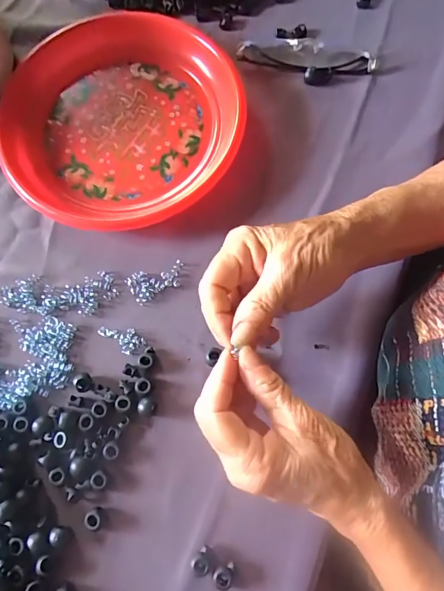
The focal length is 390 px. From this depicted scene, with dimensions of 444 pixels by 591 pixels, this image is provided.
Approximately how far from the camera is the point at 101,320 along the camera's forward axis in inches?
13.33

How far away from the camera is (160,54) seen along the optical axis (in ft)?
1.301

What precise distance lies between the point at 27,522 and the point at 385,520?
24.7 cm

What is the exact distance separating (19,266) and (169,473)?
0.718 feet

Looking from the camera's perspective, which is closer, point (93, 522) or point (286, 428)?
point (286, 428)

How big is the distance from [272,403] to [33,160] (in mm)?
316

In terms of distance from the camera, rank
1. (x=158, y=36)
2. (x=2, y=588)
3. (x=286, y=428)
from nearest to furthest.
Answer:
(x=286, y=428) < (x=2, y=588) < (x=158, y=36)

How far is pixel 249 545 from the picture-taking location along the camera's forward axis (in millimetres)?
293

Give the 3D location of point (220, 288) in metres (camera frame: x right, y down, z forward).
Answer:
(-0.001, -0.005, 0.257)

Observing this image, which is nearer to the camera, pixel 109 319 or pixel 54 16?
pixel 109 319

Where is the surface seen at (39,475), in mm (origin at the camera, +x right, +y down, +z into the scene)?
(-140, 138, 303)

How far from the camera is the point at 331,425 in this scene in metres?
0.235

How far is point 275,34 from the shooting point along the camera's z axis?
413 millimetres

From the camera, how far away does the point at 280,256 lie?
25.0 cm

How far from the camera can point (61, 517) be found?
0.296 m

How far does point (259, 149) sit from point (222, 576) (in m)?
0.352

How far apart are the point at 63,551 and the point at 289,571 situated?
165mm

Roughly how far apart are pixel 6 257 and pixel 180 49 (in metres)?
0.262

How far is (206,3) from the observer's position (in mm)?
409

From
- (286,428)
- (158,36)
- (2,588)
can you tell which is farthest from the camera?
(158,36)

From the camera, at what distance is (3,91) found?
0.397 metres

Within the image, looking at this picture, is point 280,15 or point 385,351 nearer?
point 385,351

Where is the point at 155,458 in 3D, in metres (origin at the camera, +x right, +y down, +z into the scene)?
(-0.052, 0.127, 0.309)
